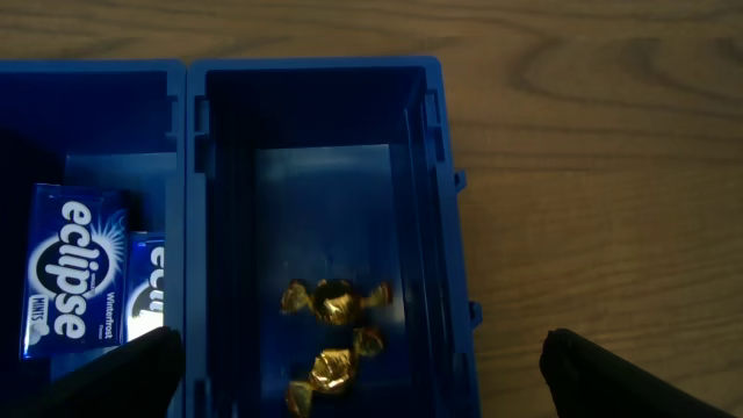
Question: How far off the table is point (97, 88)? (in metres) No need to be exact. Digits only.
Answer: 0.07

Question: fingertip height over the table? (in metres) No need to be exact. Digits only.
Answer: 0.12

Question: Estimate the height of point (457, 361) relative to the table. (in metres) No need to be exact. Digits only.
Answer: 0.08

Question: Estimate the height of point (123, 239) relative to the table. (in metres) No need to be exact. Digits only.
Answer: 0.02

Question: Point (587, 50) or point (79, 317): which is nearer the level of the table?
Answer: point (587, 50)

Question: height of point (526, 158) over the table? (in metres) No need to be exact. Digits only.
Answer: 0.00

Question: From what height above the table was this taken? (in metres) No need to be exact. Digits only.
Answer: 0.22

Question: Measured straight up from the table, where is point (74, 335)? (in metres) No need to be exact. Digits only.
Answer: 0.03

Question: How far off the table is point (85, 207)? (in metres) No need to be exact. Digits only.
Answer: 0.03

